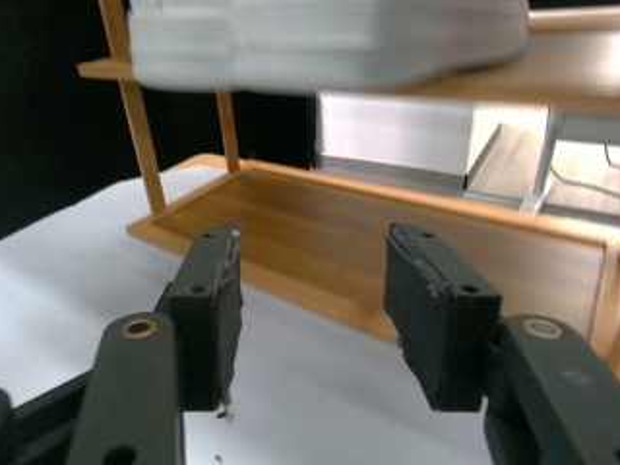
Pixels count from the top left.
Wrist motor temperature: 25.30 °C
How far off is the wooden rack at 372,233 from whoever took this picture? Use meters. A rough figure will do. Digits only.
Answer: 0.44
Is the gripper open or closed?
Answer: Open
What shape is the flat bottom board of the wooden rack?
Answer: Rectangular
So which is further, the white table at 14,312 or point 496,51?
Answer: white table at 14,312
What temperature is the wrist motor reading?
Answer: The wrist motor is reading 25.30 °C.
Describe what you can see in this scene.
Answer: A two-level wooden rack stands on a white surface, with a blurry whitish object at the top of the view near its upper shelf. Two dark gripper fingers reach in from the bottom of the view. Behind the rack there is a dark area on the left and a lighter floor on the right.
